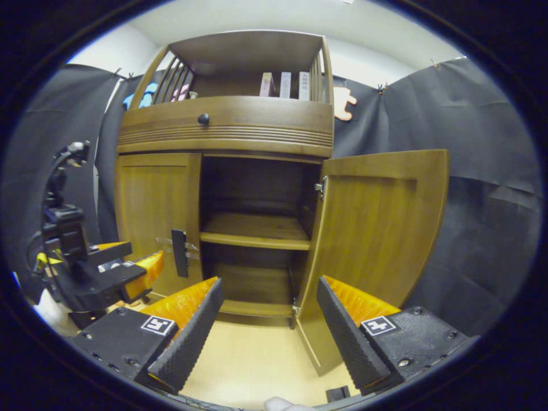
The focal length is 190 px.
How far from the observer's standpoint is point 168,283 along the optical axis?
1.395 ft

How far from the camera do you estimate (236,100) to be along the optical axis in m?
0.343

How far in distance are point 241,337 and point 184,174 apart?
1.892 feet

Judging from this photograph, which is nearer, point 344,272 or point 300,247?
point 344,272

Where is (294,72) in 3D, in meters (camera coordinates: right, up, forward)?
(0.092, 0.637, 0.569)

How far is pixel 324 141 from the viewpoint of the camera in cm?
36.0

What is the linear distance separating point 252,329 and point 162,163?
0.633 m

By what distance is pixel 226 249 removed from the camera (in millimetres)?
788

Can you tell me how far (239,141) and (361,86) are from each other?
3.845 feet

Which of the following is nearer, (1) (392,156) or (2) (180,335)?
(2) (180,335)

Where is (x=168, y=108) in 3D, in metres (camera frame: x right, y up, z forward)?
(-0.254, 0.271, 0.332)

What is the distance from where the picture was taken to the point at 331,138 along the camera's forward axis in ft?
1.184

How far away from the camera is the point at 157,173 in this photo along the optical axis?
361 mm

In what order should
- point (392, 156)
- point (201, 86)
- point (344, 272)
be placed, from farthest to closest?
point (201, 86), point (344, 272), point (392, 156)

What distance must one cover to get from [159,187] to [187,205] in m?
0.089

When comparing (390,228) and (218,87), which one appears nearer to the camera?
(390,228)

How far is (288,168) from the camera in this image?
2.384ft

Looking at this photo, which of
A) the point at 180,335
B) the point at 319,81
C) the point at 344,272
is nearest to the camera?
the point at 180,335

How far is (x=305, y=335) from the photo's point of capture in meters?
0.379

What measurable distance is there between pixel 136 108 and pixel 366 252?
0.657 m

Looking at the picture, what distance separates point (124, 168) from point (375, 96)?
1.446m

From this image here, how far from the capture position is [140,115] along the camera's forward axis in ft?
1.062

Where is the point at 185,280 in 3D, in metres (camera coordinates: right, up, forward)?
(-0.244, -0.234, 0.422)
